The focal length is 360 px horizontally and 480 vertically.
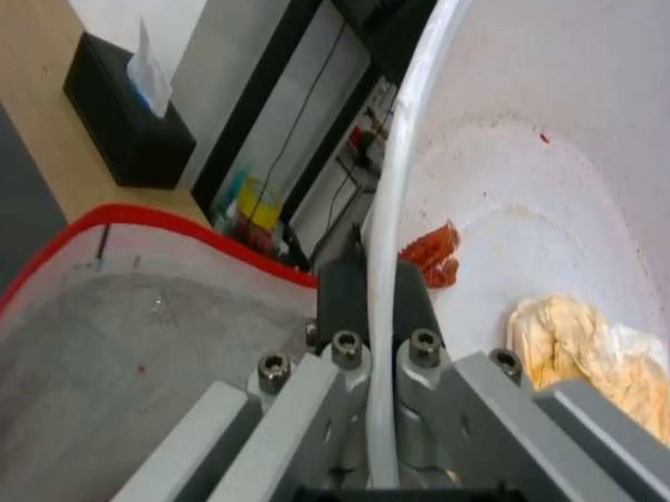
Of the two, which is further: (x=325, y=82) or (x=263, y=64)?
(x=325, y=82)

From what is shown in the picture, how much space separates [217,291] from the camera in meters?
0.225

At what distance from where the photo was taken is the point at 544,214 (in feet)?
0.635

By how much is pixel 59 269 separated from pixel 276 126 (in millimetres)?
969

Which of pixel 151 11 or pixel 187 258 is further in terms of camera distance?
pixel 151 11

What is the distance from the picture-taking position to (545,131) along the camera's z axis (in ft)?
0.613

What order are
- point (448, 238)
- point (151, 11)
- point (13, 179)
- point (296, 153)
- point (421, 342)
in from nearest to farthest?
1. point (421, 342)
2. point (448, 238)
3. point (13, 179)
4. point (151, 11)
5. point (296, 153)

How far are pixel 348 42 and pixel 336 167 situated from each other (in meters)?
0.577

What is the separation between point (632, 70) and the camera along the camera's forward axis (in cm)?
17.0

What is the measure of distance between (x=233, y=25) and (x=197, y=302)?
2.298ft

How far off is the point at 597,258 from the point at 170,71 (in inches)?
31.41

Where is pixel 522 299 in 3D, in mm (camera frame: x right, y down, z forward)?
(98, 19, 190)

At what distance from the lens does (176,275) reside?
0.674 ft

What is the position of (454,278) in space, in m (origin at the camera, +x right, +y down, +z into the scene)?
(0.060, 0.010, 0.183)

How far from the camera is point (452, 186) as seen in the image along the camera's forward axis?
17.8 centimetres

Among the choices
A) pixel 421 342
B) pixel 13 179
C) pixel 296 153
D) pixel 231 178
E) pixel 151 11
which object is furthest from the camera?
pixel 296 153

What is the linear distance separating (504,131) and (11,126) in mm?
664

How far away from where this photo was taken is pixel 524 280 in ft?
0.625

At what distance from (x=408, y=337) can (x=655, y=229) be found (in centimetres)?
17.4

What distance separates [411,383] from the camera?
91 millimetres

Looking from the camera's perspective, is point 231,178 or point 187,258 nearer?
point 187,258

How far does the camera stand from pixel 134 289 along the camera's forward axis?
0.199 metres

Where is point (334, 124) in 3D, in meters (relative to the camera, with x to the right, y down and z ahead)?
(-0.004, -0.344, 1.304)
